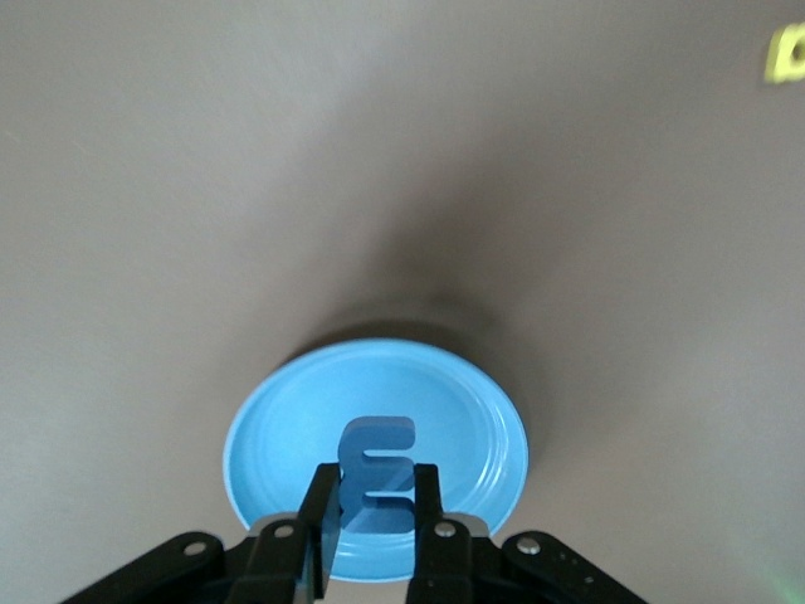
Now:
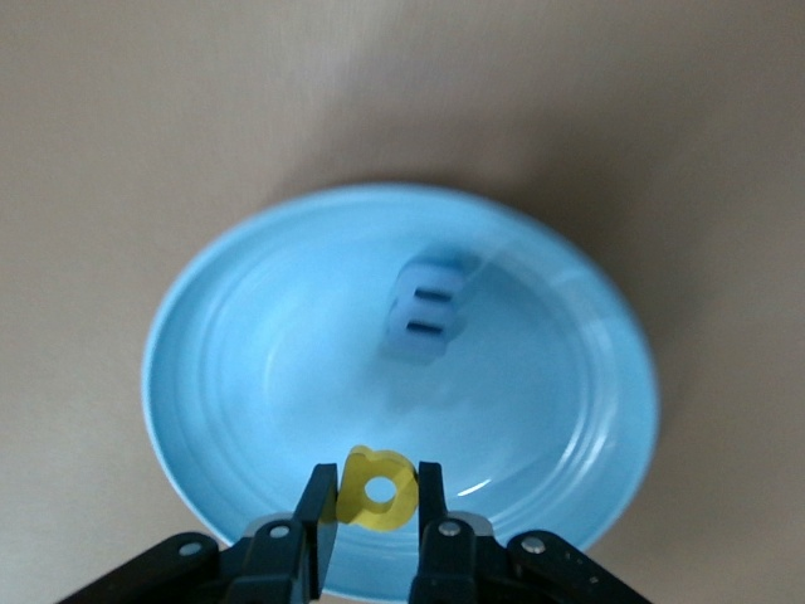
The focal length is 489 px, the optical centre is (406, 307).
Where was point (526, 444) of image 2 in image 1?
[455, 475]
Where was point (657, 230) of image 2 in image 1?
[526, 351]
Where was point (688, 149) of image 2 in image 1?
[539, 311]
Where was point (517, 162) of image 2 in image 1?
[449, 317]
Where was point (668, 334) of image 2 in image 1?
[536, 407]
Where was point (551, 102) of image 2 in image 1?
[467, 287]
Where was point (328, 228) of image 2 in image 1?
[342, 354]
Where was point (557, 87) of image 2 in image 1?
[470, 280]
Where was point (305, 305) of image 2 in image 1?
[321, 394]
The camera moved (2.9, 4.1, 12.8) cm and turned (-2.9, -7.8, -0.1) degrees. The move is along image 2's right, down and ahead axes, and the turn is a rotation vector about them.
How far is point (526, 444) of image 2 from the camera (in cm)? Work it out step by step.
Match in image 1: (455, 475)
Lens distortion: small
Corrected for the turn = (455, 475) rotated by (2.9, 7.8, 0.1) degrees = (522, 451)
Parallax in y = 451 − 444 = 7 px, too small to triangulate
Depth by eye ≈ 21.4 cm
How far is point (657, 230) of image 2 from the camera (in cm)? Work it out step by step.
Match in image 1: (526, 351)
Lens distortion: small
Corrected for the turn = (526, 351) rotated by (2.9, 7.8, 0.1) degrees = (599, 328)
Parallax in y = 328 − 230 = 98 px
Pixels from centre = 328 − 307 = 21 px
Depth = (focal length × move down − pixels from centre × move ahead) / parallax = (489 × 4.1 − 21 × 12.8) / 98 = (2004.9 − 268.8) / 98 = 1736.1 / 98 = 17.7 cm
